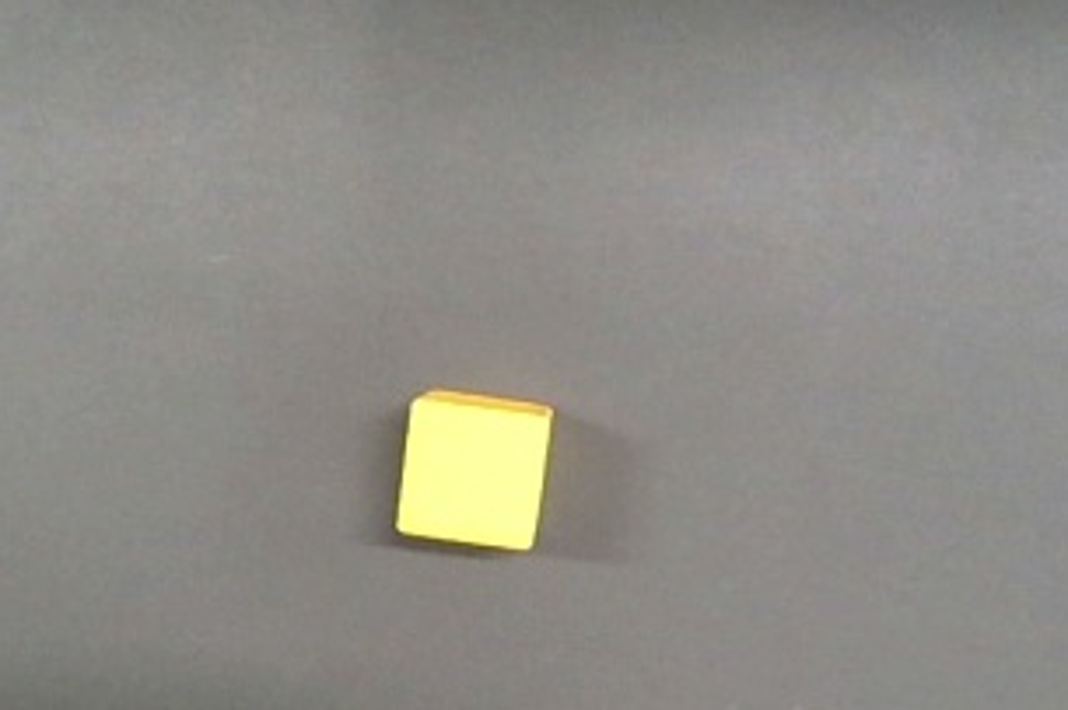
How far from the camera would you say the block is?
0.498 m
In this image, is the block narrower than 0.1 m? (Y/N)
Y
